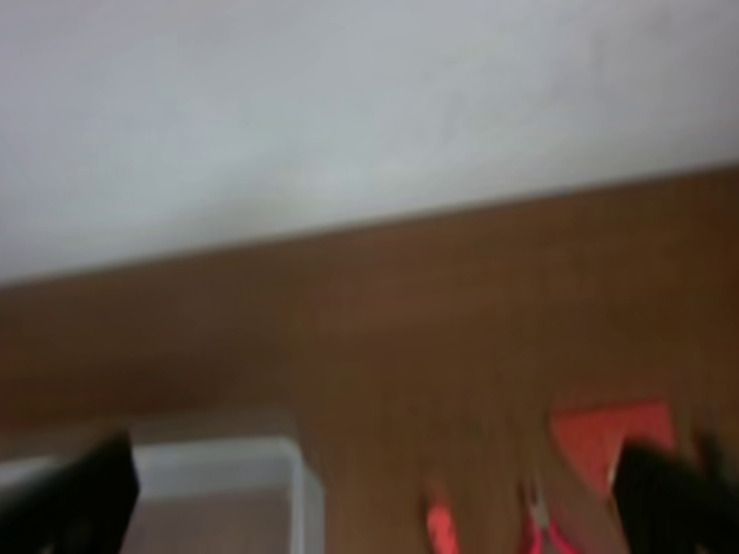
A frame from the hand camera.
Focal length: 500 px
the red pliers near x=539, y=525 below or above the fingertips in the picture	Below.
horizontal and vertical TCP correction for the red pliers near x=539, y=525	Right by 5.2 inches; down by 10.7 inches.
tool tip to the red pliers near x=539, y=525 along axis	8.1 inches.
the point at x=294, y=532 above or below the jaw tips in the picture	Below.
